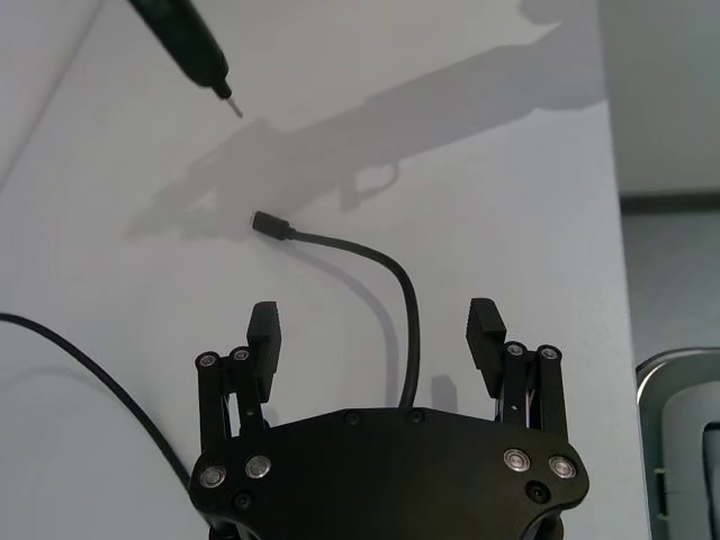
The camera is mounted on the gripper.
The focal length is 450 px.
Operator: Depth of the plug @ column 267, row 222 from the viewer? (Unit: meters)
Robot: 0.322
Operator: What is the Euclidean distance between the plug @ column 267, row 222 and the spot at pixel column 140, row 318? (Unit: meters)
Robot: 0.112
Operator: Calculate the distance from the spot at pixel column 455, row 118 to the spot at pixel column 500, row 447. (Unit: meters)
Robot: 0.273
